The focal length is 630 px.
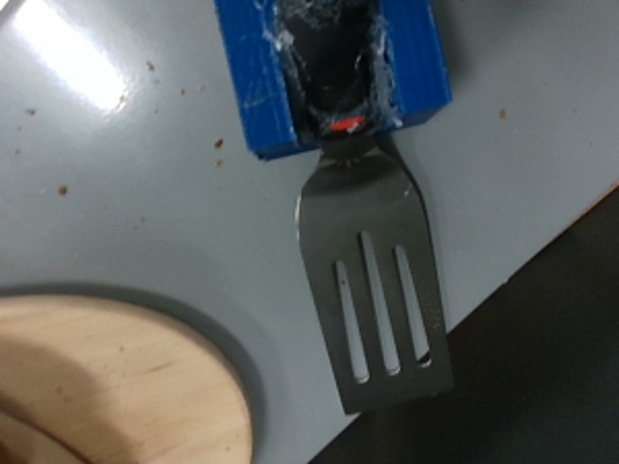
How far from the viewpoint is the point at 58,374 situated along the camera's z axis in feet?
0.66

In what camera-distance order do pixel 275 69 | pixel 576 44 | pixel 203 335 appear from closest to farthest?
1. pixel 275 69
2. pixel 576 44
3. pixel 203 335

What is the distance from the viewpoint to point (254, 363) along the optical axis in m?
0.22

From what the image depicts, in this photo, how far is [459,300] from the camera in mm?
221

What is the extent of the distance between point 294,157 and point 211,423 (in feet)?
0.30

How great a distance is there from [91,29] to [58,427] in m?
0.12

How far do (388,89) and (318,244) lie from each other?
0.215ft

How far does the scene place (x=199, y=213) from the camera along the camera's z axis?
204 millimetres

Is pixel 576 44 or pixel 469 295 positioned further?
pixel 469 295

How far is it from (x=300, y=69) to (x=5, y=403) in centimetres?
14.2

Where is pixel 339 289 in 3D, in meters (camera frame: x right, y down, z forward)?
(0.010, 0.020, 0.213)

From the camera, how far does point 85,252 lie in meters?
0.21

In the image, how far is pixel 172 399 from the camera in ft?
0.68

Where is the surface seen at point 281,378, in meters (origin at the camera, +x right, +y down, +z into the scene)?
(-0.010, 0.052, 0.226)

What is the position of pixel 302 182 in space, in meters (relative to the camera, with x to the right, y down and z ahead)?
(-0.002, -0.016, 0.202)

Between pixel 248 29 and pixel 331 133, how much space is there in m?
0.03

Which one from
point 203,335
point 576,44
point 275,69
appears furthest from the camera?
point 203,335

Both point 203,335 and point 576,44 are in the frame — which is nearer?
point 576,44

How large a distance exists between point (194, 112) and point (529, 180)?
0.11 m

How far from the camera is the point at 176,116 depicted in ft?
0.63

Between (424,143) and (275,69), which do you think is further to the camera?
(424,143)

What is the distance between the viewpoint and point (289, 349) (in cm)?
22.2

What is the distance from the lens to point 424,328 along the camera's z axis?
22.2cm
